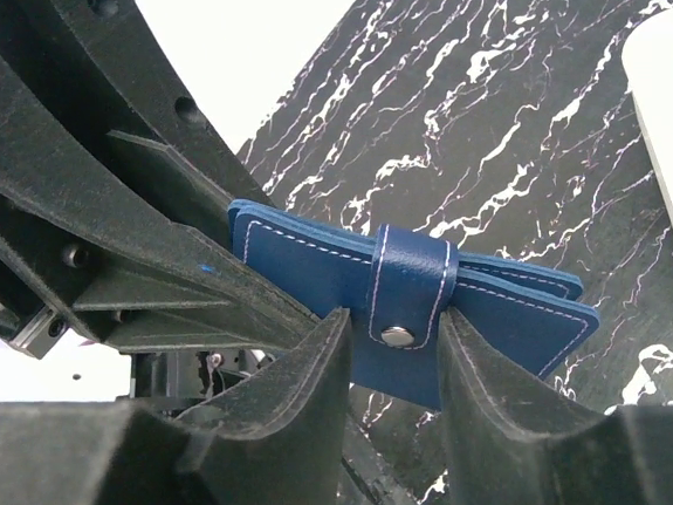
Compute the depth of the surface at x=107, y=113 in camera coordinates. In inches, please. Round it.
6 in
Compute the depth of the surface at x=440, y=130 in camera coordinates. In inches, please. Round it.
21 in
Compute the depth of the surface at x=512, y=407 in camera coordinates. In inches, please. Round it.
3 in
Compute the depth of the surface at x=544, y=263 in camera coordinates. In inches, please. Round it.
16 in
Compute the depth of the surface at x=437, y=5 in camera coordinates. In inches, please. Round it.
24 in
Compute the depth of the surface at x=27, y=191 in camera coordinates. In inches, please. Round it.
5 in
